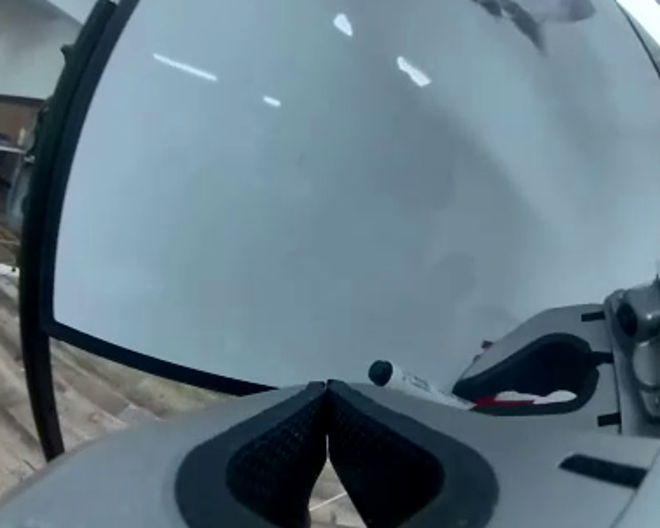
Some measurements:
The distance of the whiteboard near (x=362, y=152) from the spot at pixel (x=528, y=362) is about nineteen centimetres.
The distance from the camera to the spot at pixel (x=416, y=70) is eighteen centimetres.
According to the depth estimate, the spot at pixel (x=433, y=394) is fifteen centimetres from the camera.
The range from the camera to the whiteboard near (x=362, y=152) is nineteen centimetres.
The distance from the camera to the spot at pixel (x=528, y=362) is fifteen centimetres.
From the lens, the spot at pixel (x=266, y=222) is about nineteen centimetres away.
